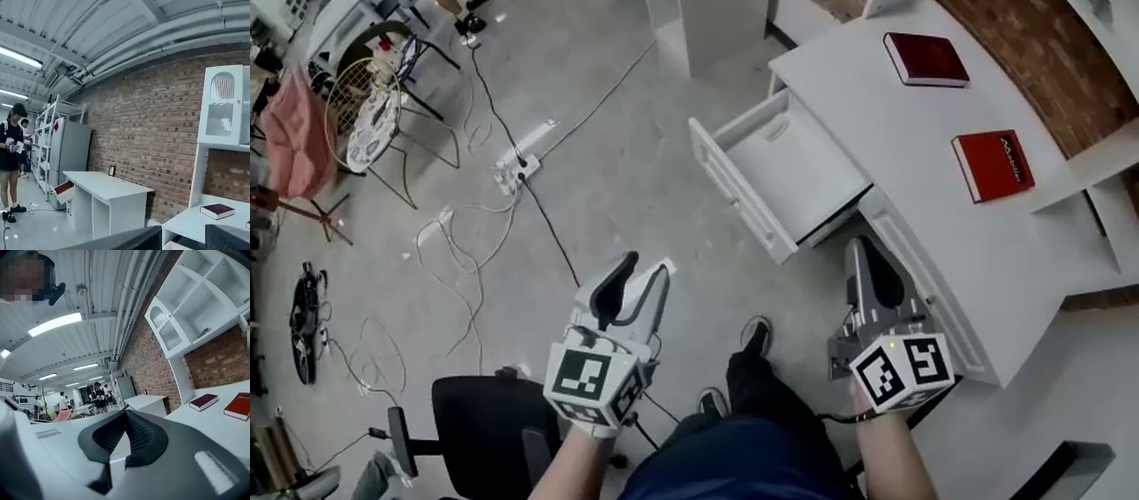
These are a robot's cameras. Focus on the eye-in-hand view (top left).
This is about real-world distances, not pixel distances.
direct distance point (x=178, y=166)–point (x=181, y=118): 0.51 m.
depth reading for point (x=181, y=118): 1.33 m.
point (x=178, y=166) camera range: 1.21 m.
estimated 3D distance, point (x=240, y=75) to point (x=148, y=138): 1.17 m.
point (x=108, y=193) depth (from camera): 1.11 m.
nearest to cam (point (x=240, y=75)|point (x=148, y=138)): Point (x=240, y=75).
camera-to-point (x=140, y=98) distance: 1.90 m.
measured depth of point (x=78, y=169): 2.35 m.
